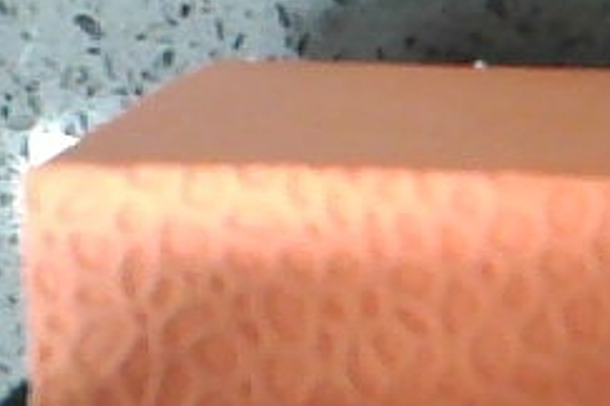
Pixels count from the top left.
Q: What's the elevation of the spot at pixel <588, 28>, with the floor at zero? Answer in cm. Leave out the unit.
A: 0.0
